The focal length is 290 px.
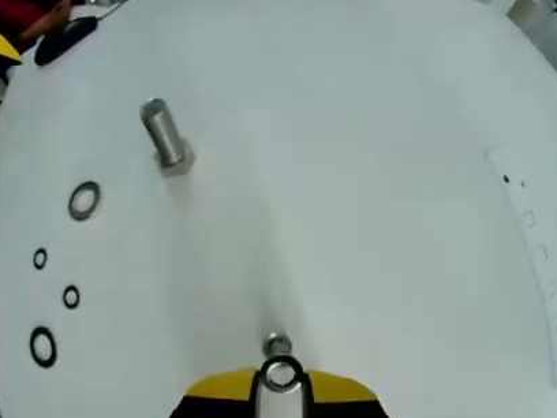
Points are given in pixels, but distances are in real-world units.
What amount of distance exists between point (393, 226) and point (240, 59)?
224 millimetres

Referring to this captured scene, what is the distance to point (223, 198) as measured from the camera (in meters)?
0.214

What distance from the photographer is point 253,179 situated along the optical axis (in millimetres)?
222

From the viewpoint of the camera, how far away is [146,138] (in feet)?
0.764

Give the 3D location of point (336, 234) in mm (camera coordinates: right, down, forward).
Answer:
(43, 18, 209)

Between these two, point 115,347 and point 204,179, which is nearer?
point 115,347

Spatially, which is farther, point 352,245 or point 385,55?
point 385,55

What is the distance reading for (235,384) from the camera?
8.4 centimetres

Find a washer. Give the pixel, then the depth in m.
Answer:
(283, 376), 0.115 m

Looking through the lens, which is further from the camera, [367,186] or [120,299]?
[367,186]

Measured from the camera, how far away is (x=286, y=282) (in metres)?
0.194

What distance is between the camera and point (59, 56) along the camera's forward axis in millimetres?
290

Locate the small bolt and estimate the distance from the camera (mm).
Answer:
[276,347], 174 mm

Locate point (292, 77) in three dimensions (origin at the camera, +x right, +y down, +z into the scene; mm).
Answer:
(15, -133, 270)

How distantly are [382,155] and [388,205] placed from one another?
4.9cm

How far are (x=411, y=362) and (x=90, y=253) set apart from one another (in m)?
0.260

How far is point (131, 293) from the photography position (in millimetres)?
183

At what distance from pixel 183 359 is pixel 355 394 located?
132 millimetres

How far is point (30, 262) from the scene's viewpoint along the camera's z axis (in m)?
0.183
